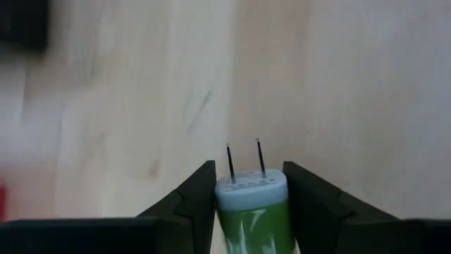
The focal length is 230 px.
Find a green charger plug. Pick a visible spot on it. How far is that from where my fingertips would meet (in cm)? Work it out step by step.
Where the fingertips would meet: at (248, 169), depth ≈ 11.0 cm
Green charger plug: at (252, 208), depth ≈ 8.0 cm
Forward = object depth - fingertip depth = 8.0 - 11.0 = -3.0 cm
Right of the fingertips ≈ -0.1 cm
Down from the fingertips ≈ 0.9 cm
Total distance = √(forward² + right² + down²) = √((-3.0)² + (-0.1)² + 0.9²) = 3.1 cm
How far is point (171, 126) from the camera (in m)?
0.151
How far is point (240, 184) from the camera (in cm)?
8.5
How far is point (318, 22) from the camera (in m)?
0.128
